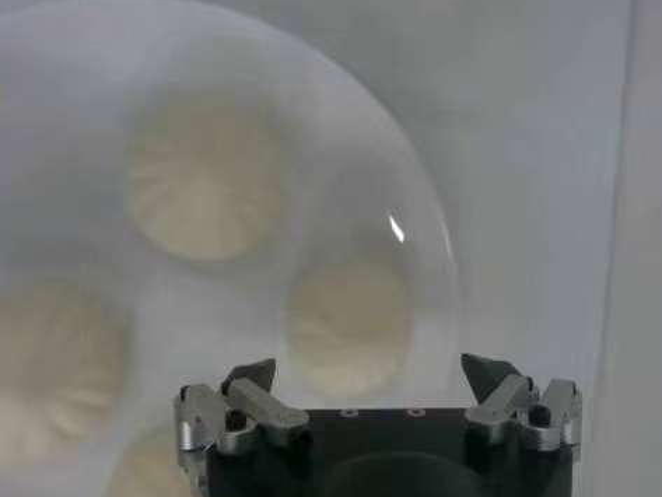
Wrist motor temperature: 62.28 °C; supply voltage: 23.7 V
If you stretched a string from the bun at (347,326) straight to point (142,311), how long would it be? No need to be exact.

116 millimetres

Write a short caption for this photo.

A robot gripper hovers near pale, pleated buns on a round, shiny surface.

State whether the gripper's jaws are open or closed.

Open

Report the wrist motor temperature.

The wrist motor temperature is 62.28 °C.

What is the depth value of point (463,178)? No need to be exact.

317 millimetres

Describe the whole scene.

Several pale, round buns with pleated surfaces are spread out on or under something round and shiny, set on a light grey surface. A black and silver two-jawed gripper reaches in from the bottom edge. The view is hazy and the buns look blurry.

